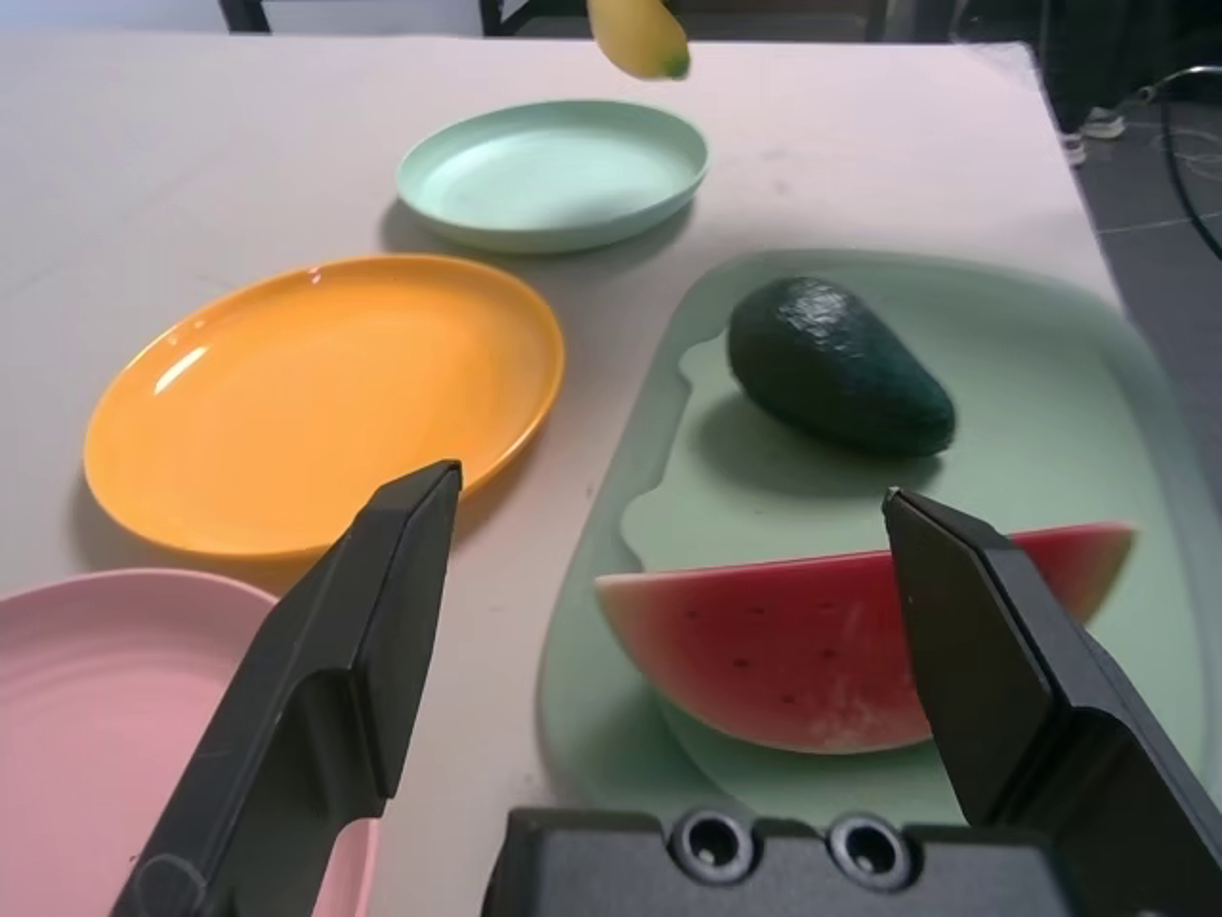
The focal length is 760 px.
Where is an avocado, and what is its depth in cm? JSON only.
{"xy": [816, 358], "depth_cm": 24.1}
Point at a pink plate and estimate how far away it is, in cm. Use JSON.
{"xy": [117, 660], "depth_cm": 21.6}
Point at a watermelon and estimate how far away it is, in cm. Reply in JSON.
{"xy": [783, 654], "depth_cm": 16.6}
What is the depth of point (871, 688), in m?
0.170
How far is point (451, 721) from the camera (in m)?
0.206
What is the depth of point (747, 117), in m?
0.529
